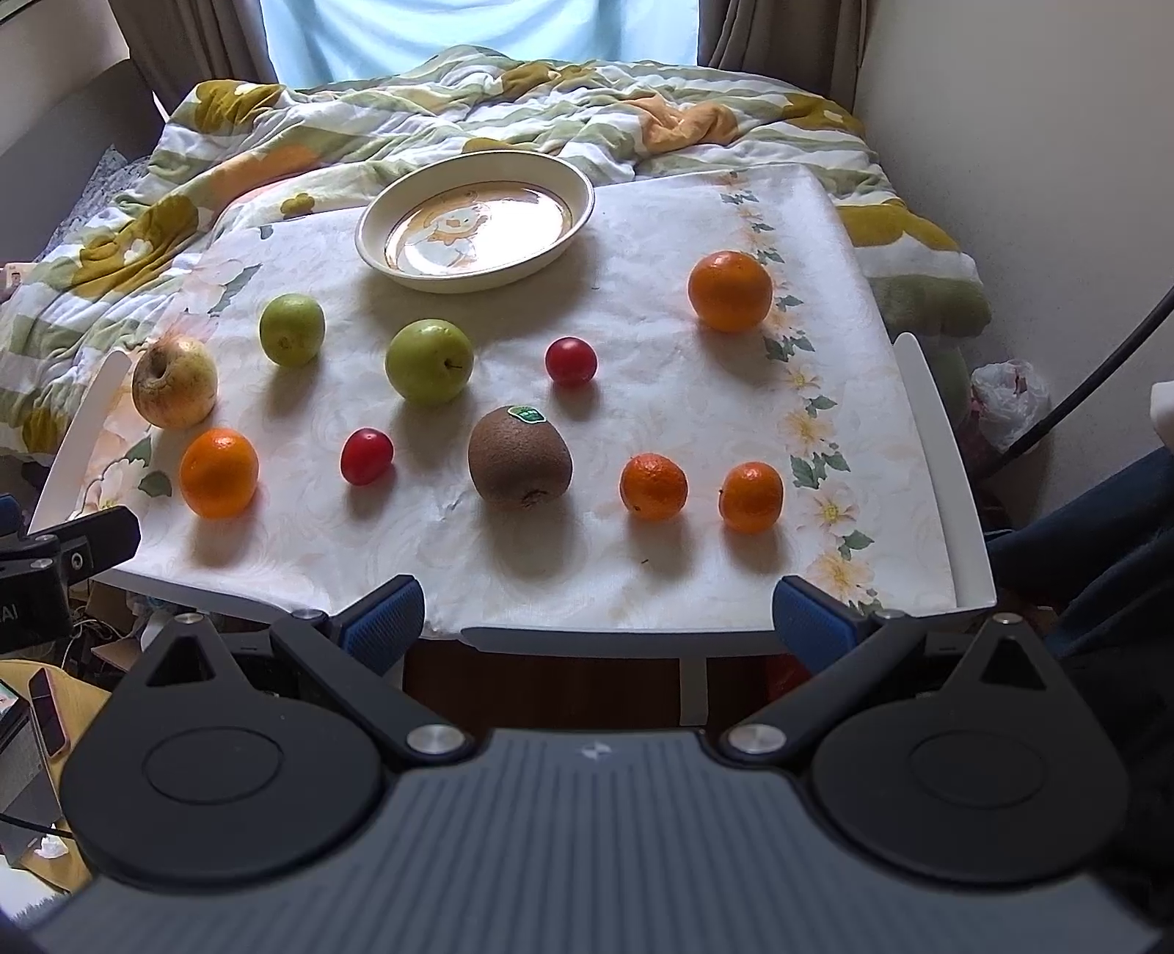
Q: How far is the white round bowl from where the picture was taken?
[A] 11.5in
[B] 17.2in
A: [B] 17.2in
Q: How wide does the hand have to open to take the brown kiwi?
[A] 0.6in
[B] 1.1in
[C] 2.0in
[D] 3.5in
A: [C] 2.0in
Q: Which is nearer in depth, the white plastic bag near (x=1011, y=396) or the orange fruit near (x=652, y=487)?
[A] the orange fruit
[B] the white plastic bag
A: [A] the orange fruit
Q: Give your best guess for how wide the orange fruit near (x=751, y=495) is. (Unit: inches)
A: 1.3in
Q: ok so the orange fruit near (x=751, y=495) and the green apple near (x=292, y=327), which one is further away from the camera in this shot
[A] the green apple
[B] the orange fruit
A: [A] the green apple
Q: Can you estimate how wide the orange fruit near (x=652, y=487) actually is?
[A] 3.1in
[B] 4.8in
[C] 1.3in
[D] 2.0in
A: [C] 1.3in
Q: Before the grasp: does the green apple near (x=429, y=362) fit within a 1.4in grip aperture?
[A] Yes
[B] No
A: [B] No
